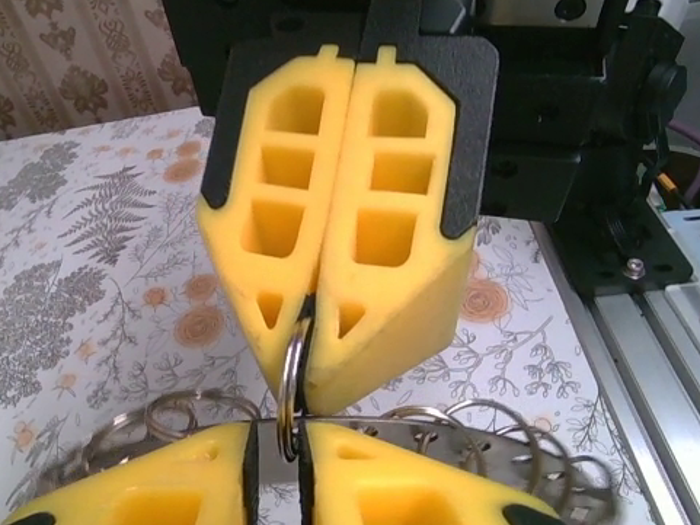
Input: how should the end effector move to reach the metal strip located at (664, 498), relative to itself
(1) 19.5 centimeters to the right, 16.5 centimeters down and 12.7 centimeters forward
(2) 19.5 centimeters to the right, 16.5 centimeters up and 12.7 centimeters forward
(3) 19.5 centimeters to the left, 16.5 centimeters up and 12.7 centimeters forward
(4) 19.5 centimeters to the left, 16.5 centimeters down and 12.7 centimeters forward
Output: (1)
